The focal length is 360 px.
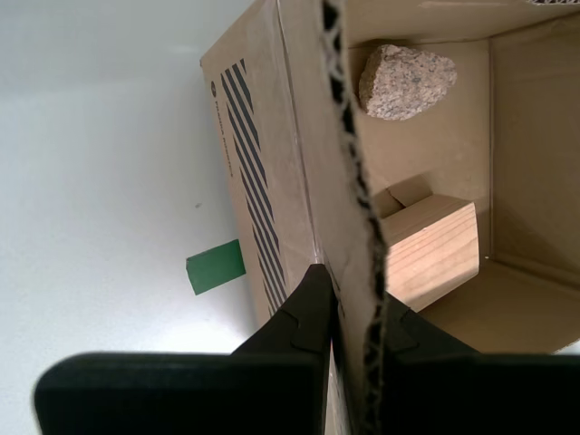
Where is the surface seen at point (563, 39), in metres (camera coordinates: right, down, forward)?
(0.172, -0.117, 0.233)

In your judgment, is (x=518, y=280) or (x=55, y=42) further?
(x=518, y=280)

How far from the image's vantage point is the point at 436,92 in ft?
0.79

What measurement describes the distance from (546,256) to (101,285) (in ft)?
1.02

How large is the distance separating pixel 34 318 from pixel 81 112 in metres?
0.11

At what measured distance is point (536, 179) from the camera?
27.0 cm

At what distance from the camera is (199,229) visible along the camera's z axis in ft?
0.69

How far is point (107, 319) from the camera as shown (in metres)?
0.20

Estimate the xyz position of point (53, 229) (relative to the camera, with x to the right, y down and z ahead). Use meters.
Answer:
(-0.122, 0.005, 0.179)

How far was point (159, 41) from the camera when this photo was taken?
18.2 centimetres

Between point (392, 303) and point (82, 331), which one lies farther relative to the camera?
point (82, 331)

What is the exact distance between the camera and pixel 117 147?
0.602 ft

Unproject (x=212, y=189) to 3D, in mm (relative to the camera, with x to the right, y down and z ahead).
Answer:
(-50, -18, 209)

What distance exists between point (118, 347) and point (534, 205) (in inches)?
12.03

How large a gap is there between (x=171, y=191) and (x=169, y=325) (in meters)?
0.08

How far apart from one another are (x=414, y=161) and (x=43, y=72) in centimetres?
22.6

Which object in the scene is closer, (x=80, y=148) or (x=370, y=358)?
(x=370, y=358)

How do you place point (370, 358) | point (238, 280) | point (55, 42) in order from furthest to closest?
point (238, 280), point (55, 42), point (370, 358)

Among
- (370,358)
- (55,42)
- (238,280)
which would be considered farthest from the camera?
(238,280)

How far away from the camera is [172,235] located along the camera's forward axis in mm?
205

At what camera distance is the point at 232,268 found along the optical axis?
0.735 feet

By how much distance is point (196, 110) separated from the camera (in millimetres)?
196

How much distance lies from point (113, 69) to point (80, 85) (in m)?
0.02
